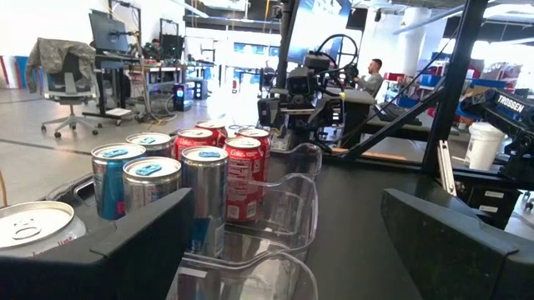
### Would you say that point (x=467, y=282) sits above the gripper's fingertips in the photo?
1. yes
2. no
2

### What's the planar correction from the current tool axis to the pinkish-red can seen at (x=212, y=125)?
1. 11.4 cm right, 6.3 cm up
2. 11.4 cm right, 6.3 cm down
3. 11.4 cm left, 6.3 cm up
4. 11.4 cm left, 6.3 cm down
4

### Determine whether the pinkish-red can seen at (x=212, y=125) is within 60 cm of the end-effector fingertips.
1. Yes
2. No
1

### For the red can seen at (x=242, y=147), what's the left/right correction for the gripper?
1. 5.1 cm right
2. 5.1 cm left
2

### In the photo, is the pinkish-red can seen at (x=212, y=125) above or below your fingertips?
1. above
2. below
1

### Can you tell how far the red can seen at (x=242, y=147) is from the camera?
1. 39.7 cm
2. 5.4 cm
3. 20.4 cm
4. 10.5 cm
1

